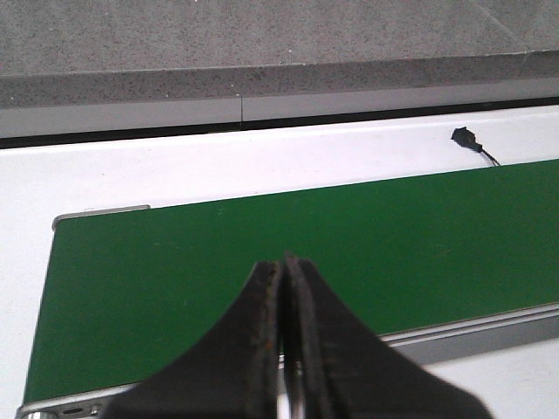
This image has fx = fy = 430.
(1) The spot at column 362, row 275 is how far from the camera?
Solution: 33.7 cm
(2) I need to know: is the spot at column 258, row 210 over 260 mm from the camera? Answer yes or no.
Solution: yes
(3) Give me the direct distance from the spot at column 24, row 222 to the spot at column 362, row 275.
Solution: 34.3 cm
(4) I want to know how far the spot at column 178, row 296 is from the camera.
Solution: 31.7 cm
